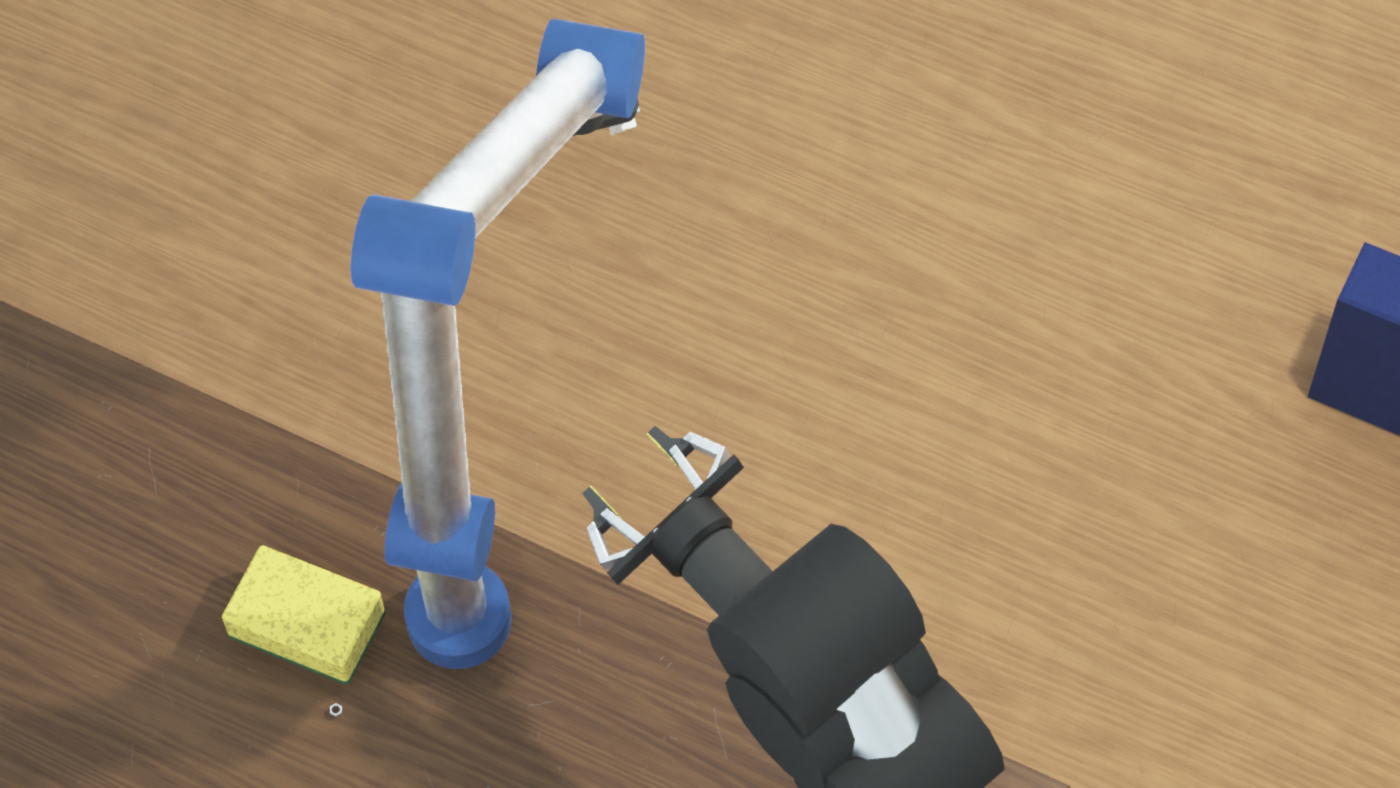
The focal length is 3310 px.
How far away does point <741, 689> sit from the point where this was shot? about 2.4 meters
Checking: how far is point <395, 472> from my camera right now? about 3.6 meters
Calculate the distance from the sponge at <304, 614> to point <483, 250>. about 1.1 meters
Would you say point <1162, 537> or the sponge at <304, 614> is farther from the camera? point <1162, 537>
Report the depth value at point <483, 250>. about 3.7 meters
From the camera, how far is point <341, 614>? about 2.7 meters
